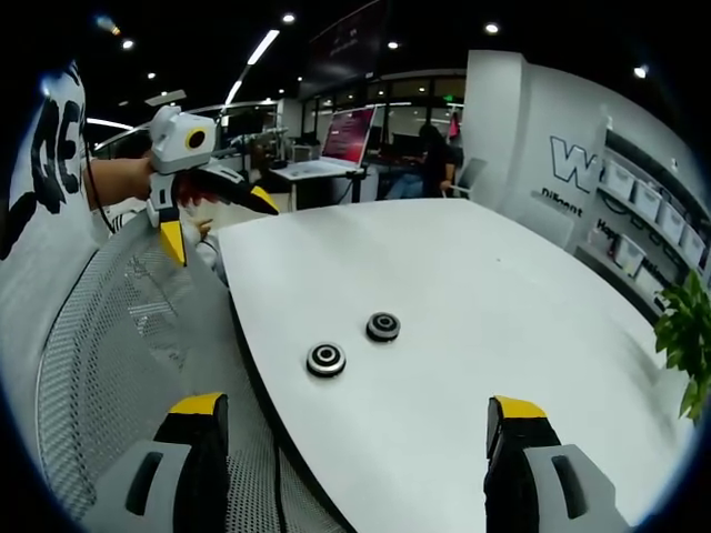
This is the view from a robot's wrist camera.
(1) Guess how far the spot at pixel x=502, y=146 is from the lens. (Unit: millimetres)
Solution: 1536 millimetres
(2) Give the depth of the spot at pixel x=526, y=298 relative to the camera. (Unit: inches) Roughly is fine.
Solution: 16 inches
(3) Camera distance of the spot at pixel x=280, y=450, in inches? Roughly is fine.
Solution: 7 inches
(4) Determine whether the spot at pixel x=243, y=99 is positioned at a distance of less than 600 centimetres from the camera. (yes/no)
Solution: yes
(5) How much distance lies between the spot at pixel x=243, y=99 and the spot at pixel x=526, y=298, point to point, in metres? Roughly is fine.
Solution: 4.82 metres
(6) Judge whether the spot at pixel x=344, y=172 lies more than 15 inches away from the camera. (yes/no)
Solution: yes
